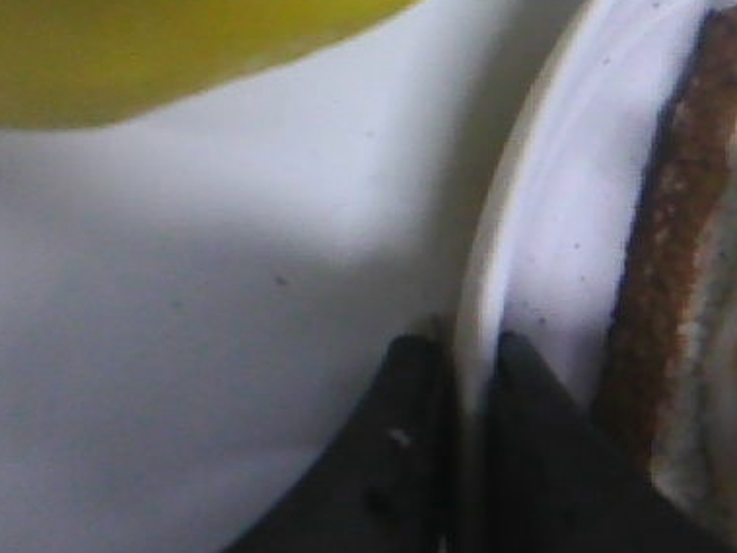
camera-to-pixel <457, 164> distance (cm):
14.2
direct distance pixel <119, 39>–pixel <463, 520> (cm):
7.0
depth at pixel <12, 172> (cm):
10.7
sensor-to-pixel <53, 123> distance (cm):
8.3
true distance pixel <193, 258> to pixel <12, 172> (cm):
2.3
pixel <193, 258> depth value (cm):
11.9
